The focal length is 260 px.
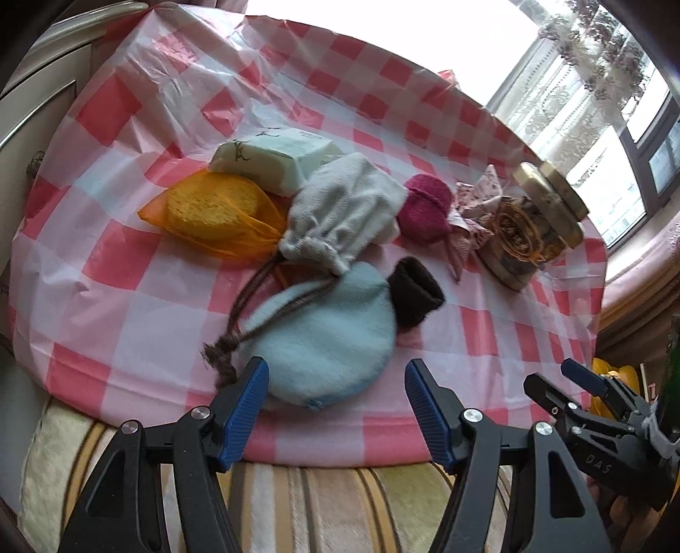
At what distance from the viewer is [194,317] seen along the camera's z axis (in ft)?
0.508

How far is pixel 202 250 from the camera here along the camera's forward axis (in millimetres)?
177

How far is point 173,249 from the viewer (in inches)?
6.75

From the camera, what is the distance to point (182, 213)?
6.45 inches

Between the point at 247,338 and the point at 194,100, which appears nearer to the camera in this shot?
the point at 247,338

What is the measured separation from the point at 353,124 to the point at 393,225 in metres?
0.303

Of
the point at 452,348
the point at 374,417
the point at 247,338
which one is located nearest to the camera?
the point at 247,338

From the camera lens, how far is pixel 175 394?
126 mm

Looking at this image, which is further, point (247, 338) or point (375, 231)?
point (375, 231)

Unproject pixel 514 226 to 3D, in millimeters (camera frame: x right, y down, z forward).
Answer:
(221, -84, 262)

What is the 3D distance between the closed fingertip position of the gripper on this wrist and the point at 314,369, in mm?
16

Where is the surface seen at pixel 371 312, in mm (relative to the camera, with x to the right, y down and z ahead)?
(25, 13, 180)

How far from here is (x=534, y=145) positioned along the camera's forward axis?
19.47 inches

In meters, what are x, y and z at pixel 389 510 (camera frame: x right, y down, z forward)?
(0.031, 0.124, 0.110)

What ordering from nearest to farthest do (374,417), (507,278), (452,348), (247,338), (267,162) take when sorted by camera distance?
(247,338) < (374,417) < (267,162) < (452,348) < (507,278)

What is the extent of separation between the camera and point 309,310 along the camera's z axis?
0.520 ft

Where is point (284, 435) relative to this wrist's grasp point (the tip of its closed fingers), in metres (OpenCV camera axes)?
(-0.030, 0.050, 0.009)

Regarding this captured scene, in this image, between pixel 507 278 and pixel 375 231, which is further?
pixel 507 278

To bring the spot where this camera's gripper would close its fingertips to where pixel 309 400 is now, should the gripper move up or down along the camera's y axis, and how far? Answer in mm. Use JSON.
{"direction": "down", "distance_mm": 23}

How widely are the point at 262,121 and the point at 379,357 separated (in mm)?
339

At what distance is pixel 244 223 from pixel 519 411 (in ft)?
1.064

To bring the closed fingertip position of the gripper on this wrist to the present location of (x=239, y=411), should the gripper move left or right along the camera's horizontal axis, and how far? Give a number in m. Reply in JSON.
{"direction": "left", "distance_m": 0.032}

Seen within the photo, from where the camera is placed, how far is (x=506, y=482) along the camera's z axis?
137 millimetres

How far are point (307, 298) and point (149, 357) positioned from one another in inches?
4.28

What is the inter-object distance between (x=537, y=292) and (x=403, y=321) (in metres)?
0.337

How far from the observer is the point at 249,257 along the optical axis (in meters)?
0.184

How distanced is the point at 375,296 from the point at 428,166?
1.218 ft
